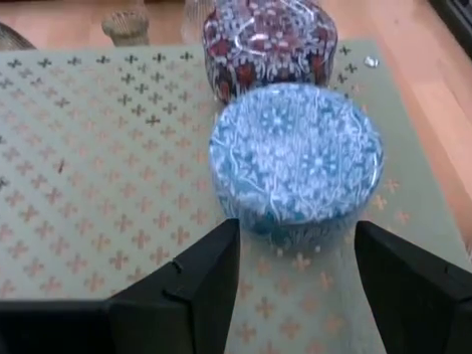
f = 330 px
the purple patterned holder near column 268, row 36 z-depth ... 139 millimeters
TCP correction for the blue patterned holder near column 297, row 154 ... 2 millimeters left, 25 millimeters up
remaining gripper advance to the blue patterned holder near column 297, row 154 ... 12 millimeters
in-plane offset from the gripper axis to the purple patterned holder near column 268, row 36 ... 12 millimeters left, 65 millimeters up
